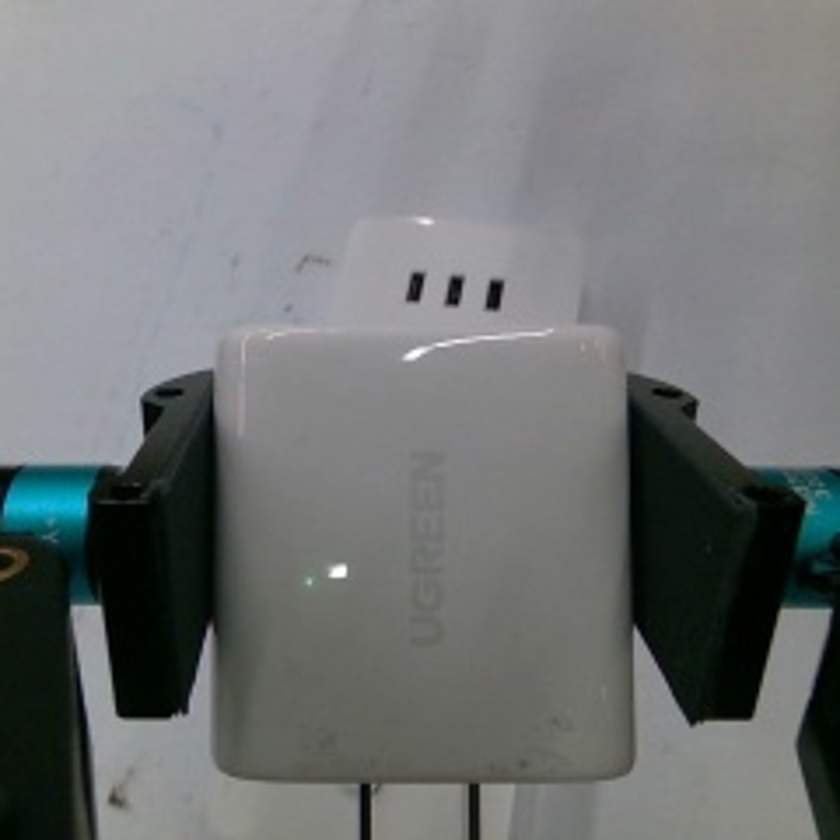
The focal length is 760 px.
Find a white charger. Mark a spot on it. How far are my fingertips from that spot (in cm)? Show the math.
Where the fingertips would meet: pixel (408, 470), depth ≈ 11.4 cm
White charger: pixel (421, 575), depth ≈ 8.7 cm
Ahead = object depth - fingertip depth = 8.7 - 11.4 = -2.7 cm
Right of the fingertips ≈ -0.1 cm
Down from the fingertips ≈ 1.0 cm
Total distance = √(ahead² + right² + down²) = √((-2.7)² + (-0.1)² + 1.0²) = 2.9 cm
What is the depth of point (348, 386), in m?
0.09
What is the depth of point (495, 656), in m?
0.09
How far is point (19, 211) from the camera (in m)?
0.36
